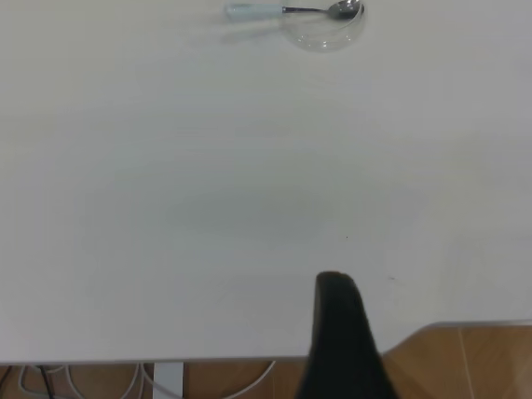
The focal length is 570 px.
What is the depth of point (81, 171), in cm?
51.7
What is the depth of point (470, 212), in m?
0.48
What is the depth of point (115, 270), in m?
0.48
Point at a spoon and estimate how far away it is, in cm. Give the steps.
Position in the image: (344, 9)
Opposite edges: (227, 14), (363, 8)
Size in pixels = √((363 − 227)² + (14 − 8)²) = 136 px
Real size ≈ 13.8 cm
Distance from the camera = focal length × real size / size in pixels = 570 × 13.8 / 136 = 57.8 cm
